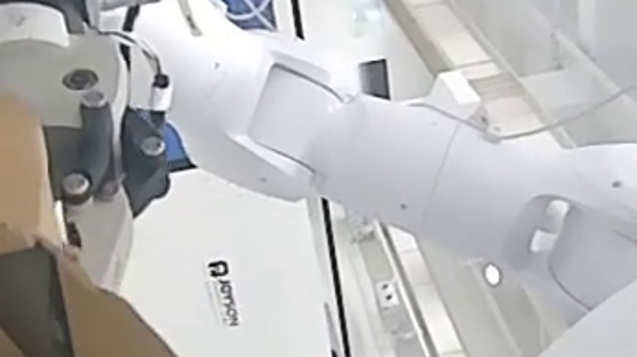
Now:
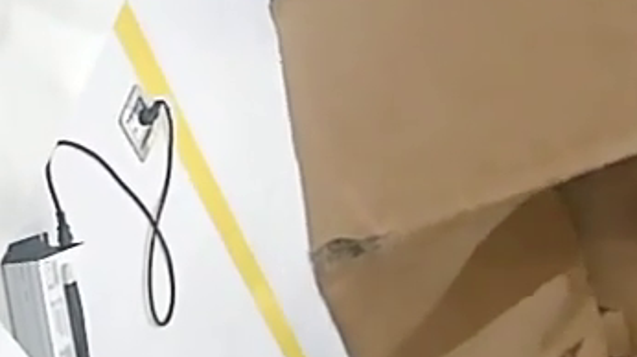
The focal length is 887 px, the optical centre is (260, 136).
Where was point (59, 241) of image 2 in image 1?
out of view
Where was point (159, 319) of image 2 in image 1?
out of view
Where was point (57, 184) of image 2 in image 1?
out of view
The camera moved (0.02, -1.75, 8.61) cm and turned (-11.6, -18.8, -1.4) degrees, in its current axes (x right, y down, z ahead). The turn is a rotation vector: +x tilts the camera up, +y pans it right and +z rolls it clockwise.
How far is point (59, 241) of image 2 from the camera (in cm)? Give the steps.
Match in image 1: out of view, so can't triangulate
Depth ≈ 143.8 cm
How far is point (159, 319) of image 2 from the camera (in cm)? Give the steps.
Match in image 1: out of view, so can't triangulate
Depth ≈ 180.9 cm
